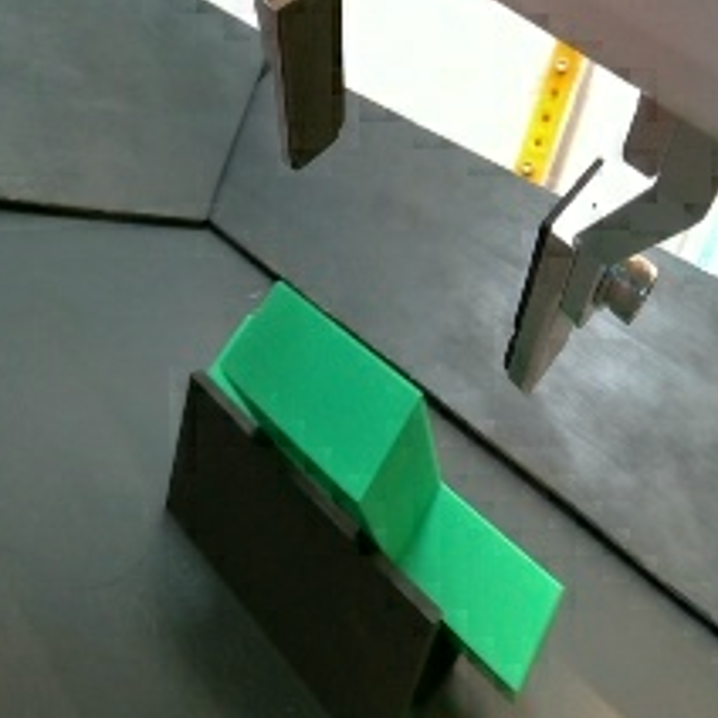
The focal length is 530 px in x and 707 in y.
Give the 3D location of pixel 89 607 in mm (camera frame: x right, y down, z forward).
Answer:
(-90, 62, 180)

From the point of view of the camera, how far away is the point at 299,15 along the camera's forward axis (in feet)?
0.45

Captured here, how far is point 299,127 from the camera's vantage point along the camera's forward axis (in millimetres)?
151

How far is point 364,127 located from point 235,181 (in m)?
0.14

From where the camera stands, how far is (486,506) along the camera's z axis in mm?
330

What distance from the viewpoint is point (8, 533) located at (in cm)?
19.1

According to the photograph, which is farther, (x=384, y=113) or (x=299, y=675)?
(x=384, y=113)

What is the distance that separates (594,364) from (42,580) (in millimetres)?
361

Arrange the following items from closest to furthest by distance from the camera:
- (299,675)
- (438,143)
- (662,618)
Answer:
(299,675)
(662,618)
(438,143)

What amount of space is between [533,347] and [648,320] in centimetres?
34.1

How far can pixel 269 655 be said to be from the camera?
0.630 feet

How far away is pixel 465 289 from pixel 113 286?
271mm

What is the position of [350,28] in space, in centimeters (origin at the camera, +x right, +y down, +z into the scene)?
(-1.0, -30.9, 65.3)

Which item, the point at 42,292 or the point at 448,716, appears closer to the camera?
the point at 448,716

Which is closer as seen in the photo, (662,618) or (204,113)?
(662,618)

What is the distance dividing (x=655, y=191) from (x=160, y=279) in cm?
37.7

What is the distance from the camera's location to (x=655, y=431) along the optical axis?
36.7 centimetres

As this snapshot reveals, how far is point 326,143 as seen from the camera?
16.0 cm

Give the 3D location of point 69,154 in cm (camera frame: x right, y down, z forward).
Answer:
(-23.6, -12.5, 43.3)

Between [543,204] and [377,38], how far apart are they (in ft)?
0.94

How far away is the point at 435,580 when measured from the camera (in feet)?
0.61

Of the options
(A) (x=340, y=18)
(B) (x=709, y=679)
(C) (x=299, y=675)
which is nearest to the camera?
(A) (x=340, y=18)

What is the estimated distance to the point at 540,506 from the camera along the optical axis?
0.36m
